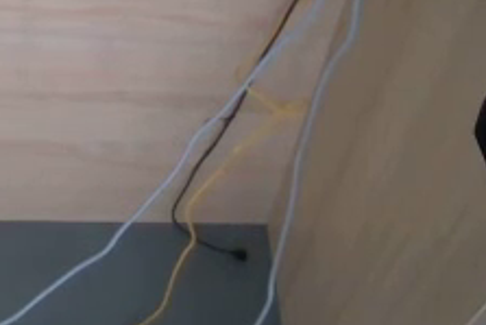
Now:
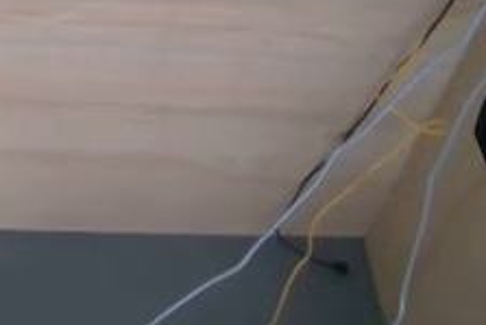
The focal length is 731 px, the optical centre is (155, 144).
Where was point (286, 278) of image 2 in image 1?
[174, 263]
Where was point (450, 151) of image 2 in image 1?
[310, 133]
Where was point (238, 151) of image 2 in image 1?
[121, 136]
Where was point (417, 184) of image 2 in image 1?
[299, 168]
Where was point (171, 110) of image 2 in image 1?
[45, 94]
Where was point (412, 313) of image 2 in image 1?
[297, 297]
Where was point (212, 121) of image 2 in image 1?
[89, 105]
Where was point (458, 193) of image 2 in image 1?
[327, 174]
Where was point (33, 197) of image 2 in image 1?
out of view
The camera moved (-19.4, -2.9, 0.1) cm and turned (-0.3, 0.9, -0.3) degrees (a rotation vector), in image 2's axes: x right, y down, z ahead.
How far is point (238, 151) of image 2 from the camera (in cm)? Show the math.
Same point in image 1: (121, 136)
Lens distortion: small
Corrected for the turn = (121, 136) rotated by (0.3, -0.9, 0.3) degrees = (110, 132)
Parallax in x = 110 - 238 = -128 px
Pixels from centre = 110 - 155 = -45 px
Depth = (focal length * move right - pixels from centre * move ahead) / parallax = (731 * (-19.4) - (-45) * 0.1) / (-128) = (-14181.4 - (-4.5)) / (-128) = -14176.9 / (-128) = 110.8 cm
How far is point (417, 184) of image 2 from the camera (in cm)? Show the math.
Same point in image 1: (299, 168)
Lens distortion: small
Corrected for the turn = (299, 168) rotated by (0.3, -0.9, 0.3) degrees = (287, 165)
Parallax in x = 287 - 417 = -130 px
Pixels from centre = 287 - 155 = 132 px
Depth = (focal length * move right - pixels from centre * move ahead) / parallax = (731 * (-19.4) - 132 * 0.1) / (-130) = (-14181.4 - 13.2) / (-130) = -14194.6 / (-130) = 109.2 cm
